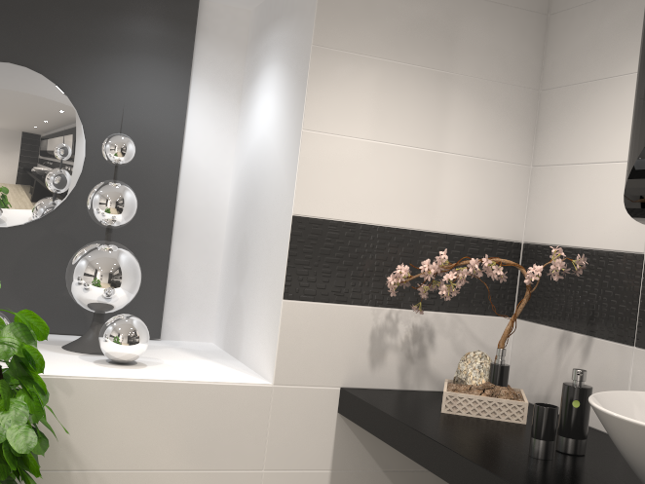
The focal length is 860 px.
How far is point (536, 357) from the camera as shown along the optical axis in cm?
300

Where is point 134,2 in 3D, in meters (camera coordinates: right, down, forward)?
(-0.74, -0.94, 3.41)

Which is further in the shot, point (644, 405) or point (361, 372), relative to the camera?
point (361, 372)

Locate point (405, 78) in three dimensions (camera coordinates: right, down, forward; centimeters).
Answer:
(29, -56, 294)

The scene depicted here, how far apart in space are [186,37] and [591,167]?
169 centimetres

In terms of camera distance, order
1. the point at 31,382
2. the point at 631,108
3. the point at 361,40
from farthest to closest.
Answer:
the point at 361,40 > the point at 631,108 > the point at 31,382

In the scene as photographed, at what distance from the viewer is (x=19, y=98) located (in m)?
3.25

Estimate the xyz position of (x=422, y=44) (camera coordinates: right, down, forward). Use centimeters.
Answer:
(34, -68, 296)

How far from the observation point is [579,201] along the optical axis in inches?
113

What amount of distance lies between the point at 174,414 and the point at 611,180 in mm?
1562

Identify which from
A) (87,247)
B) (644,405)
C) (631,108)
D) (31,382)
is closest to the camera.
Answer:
(644,405)

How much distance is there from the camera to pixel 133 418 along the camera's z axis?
2681 mm

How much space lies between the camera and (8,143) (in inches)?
127

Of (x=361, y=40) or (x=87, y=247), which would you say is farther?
(x=87, y=247)

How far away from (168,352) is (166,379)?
1.79ft

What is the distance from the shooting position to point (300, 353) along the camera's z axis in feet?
9.39

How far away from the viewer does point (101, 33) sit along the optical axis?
338cm

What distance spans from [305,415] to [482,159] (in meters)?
1.09

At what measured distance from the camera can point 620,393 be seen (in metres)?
2.05

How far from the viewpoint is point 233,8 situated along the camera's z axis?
11.7ft

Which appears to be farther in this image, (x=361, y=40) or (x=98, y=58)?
(x=98, y=58)

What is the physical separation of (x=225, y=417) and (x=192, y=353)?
56 cm

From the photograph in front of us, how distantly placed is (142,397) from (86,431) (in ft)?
0.62
